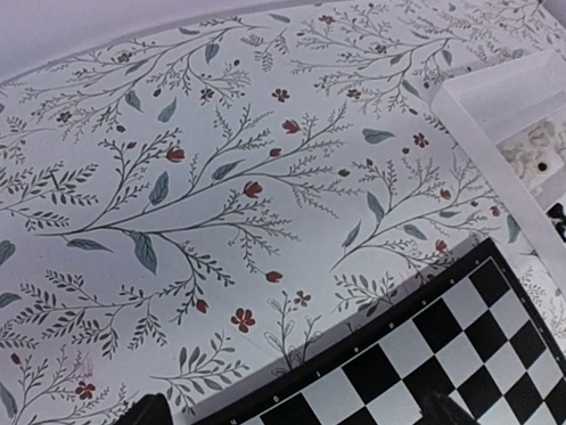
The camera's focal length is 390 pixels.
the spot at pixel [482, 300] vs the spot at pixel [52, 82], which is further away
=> the spot at pixel [52, 82]
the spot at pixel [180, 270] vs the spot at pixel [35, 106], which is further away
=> the spot at pixel [35, 106]
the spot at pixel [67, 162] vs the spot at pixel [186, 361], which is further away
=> the spot at pixel [67, 162]
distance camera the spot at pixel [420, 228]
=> 31.4 centimetres
